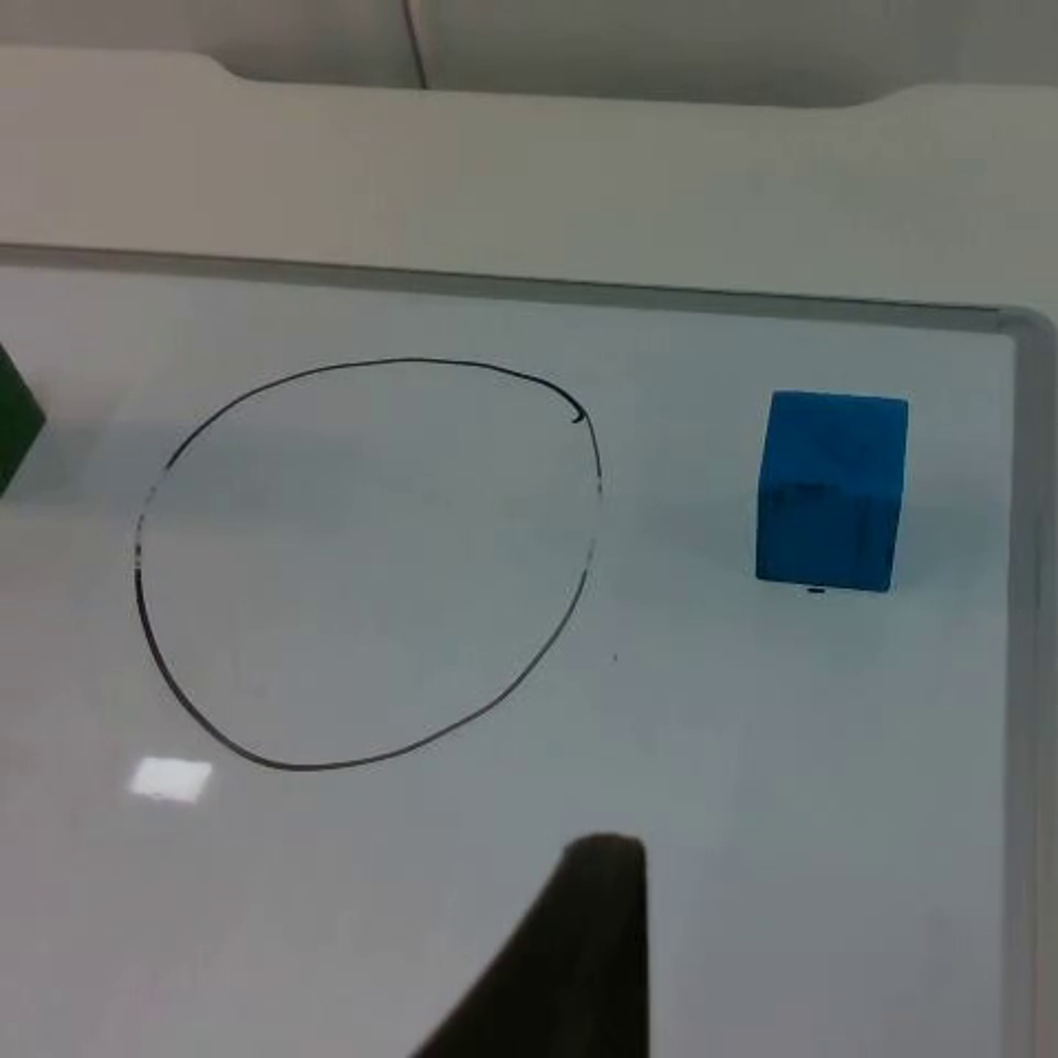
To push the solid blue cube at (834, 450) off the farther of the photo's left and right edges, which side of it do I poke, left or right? right
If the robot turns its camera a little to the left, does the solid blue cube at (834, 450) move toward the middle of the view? no
